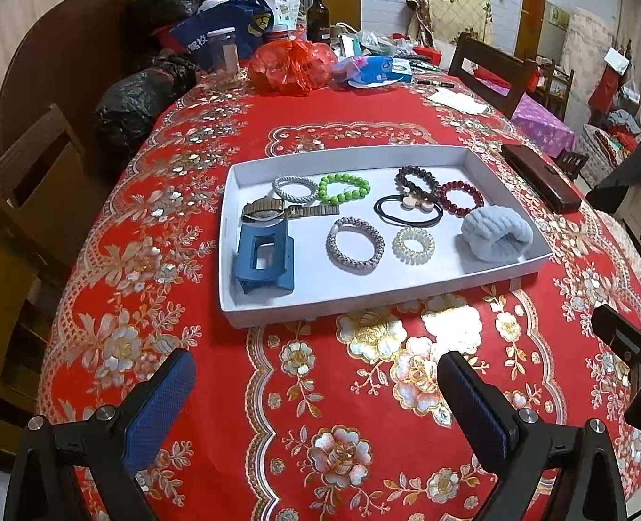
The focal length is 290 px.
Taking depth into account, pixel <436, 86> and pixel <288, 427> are 834 millimetres apart.
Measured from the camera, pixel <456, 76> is 799 millimetres away.
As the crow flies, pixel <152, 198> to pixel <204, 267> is 177 millimetres.
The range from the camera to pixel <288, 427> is 187 millimetres.
